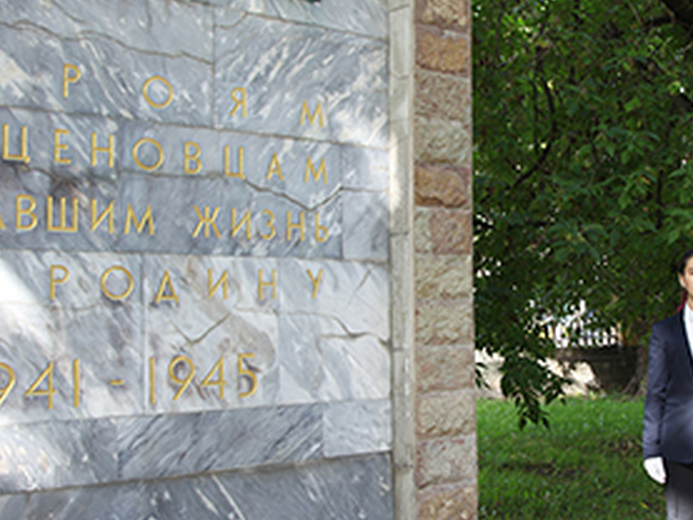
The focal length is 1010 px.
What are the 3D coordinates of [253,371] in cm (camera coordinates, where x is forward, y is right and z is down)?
(449, -40, 49)

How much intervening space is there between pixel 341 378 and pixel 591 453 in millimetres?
6689

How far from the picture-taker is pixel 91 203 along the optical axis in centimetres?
413

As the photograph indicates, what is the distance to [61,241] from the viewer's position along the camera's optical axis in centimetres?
405

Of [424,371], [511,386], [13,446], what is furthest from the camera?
[511,386]

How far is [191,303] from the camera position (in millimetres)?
4338

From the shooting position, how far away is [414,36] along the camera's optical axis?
4.91 meters

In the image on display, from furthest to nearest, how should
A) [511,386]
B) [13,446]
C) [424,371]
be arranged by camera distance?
[511,386]
[424,371]
[13,446]

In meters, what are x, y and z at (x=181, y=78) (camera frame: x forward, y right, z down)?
(4.39, -0.70, -0.77)

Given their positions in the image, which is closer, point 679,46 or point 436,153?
point 436,153

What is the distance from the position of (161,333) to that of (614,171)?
4134mm

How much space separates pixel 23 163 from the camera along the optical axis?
3995 millimetres

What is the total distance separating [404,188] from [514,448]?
6928mm

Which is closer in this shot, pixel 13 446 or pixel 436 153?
pixel 13 446

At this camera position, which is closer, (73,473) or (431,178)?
(73,473)

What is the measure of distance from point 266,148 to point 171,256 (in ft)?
2.20

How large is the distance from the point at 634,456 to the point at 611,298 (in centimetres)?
239

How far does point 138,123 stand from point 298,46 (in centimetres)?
90

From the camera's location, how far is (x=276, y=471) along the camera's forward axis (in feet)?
14.8

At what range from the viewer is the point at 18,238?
156 inches

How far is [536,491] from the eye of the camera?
28.4 feet

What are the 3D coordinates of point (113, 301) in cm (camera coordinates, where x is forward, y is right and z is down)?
(415, -92, 17)

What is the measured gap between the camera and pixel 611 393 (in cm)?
1752
